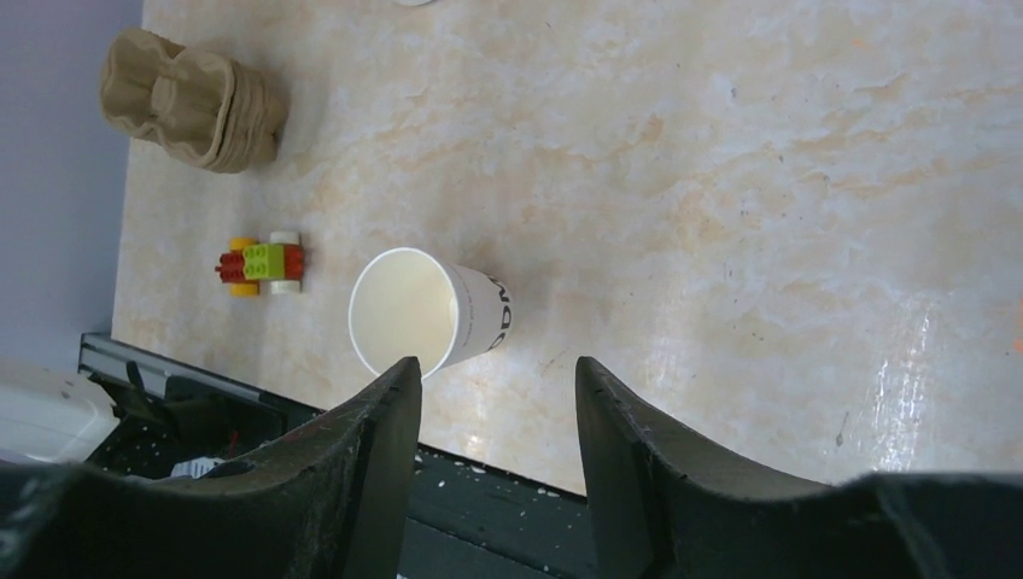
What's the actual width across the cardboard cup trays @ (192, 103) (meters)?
~0.106 meters

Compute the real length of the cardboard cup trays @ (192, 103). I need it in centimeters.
~20.5 centimeters

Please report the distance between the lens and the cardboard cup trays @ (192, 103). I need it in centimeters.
~51.6 centimeters

